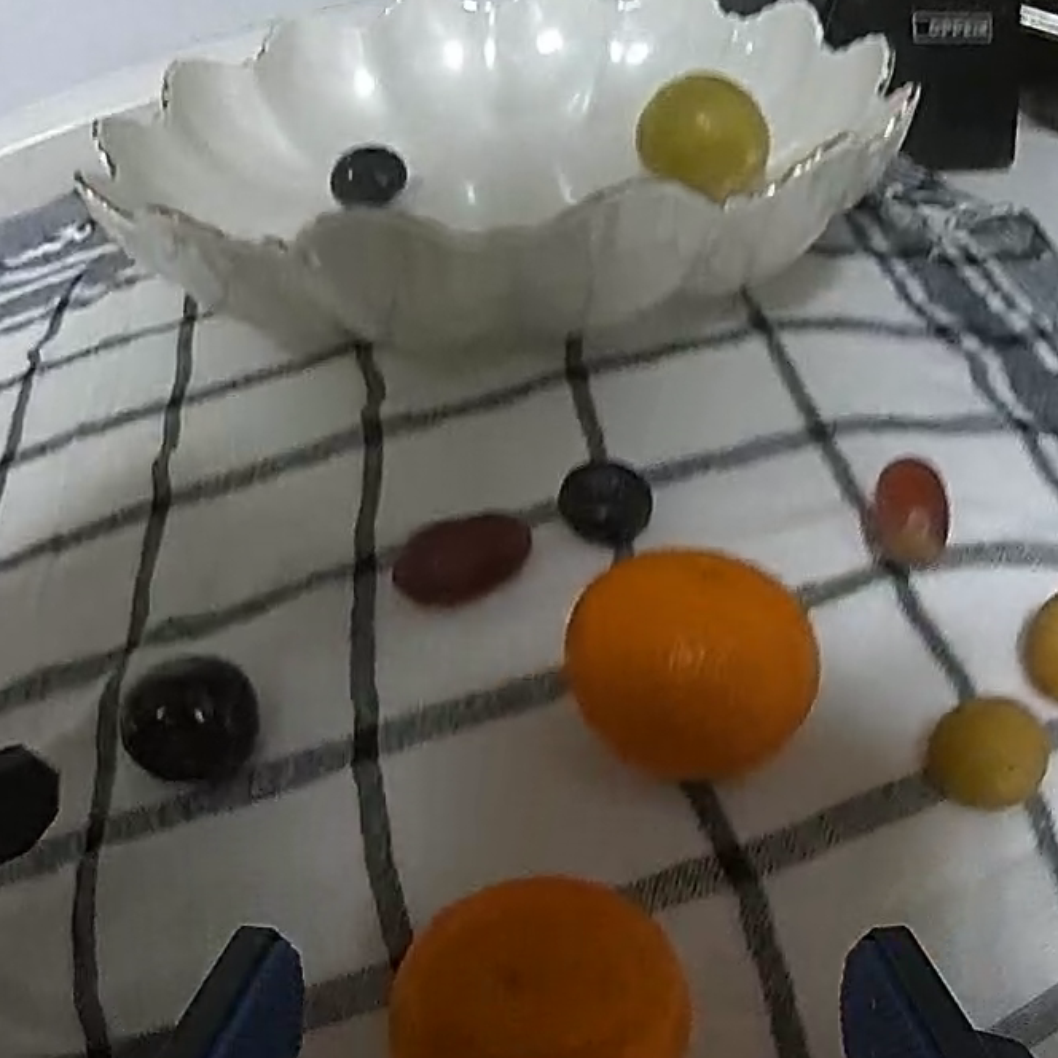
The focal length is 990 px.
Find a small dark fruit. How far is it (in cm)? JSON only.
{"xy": [190, 717], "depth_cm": 18.2}
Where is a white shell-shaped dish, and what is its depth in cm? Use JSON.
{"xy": [526, 228], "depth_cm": 21.0}
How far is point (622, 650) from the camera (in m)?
0.169
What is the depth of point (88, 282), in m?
0.347
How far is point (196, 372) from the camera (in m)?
0.293
